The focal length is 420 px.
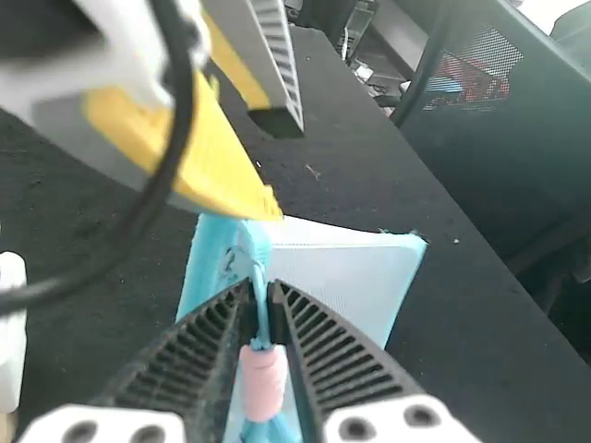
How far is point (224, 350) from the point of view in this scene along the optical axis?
99mm

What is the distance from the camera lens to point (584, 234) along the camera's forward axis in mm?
672

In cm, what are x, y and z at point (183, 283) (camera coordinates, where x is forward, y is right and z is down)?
(31.3, -8.0, 5.0)

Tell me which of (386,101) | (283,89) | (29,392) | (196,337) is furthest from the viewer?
(386,101)

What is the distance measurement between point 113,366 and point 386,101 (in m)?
1.772

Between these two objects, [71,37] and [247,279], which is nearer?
[71,37]

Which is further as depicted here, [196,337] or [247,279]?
[247,279]

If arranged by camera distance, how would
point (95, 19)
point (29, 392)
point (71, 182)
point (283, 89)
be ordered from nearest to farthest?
point (95, 19)
point (283, 89)
point (29, 392)
point (71, 182)

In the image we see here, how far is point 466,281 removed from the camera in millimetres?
431

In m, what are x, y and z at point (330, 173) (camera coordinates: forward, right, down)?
(0.462, 0.044, -0.048)

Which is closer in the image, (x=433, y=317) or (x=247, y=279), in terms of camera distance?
(x=247, y=279)

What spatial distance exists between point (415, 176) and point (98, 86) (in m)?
0.483

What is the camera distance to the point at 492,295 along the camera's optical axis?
1.412ft

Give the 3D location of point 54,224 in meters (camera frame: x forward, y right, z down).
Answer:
(0.303, -0.170, 0.006)

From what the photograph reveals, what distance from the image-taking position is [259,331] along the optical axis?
13.0 centimetres

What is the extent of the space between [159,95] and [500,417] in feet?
1.242

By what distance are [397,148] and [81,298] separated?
411 millimetres

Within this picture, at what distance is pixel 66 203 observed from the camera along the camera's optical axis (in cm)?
31.8

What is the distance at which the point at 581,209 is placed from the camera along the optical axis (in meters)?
0.641

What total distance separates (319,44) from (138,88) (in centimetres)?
63.6

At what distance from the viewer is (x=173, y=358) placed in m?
0.092

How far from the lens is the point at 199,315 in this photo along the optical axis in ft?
0.355
